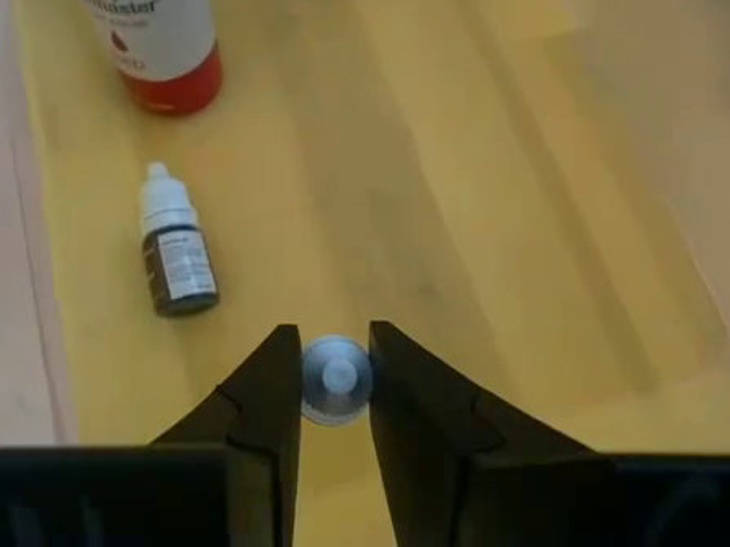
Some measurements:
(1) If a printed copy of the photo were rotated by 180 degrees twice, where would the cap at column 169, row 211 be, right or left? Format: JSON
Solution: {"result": "left"}
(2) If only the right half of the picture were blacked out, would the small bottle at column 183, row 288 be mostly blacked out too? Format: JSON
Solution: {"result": "no"}
